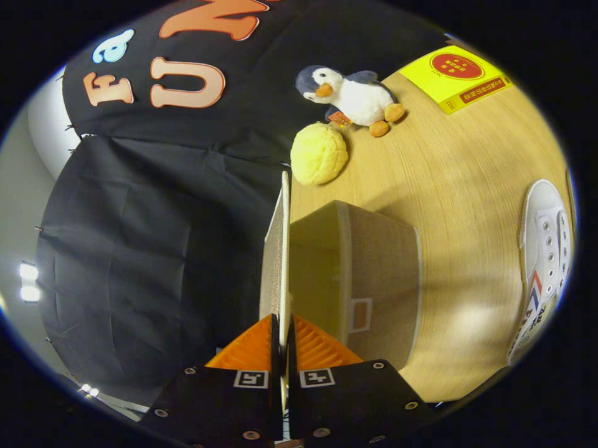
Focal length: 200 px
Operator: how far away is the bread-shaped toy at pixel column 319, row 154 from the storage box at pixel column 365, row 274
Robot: Just about 328 mm.
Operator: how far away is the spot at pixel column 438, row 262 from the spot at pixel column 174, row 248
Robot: Just about 940 mm.
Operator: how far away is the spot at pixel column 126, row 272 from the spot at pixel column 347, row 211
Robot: Just about 978 mm.
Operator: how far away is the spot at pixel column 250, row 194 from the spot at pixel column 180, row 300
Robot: Just about 663 mm.
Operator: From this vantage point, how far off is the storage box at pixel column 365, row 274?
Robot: I'd estimate 185 mm.
